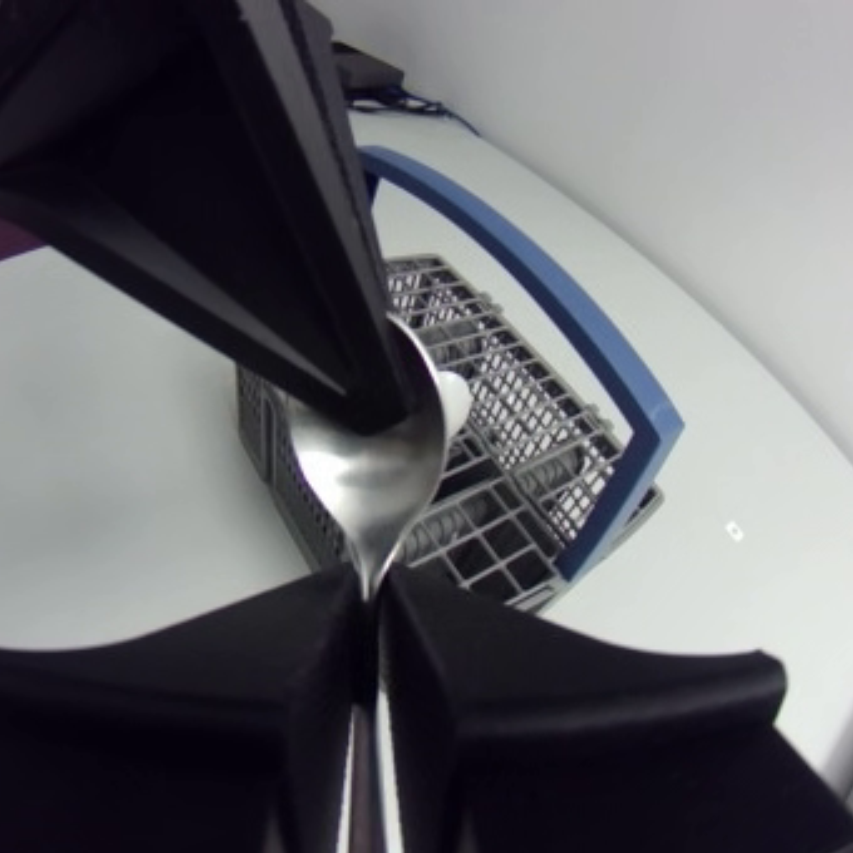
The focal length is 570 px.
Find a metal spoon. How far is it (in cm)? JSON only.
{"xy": [377, 472], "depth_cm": 9.9}
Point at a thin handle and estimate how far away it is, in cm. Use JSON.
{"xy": [643, 402], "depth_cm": 17.2}
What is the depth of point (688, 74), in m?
0.524
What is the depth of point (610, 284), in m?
0.617
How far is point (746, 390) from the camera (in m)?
0.539
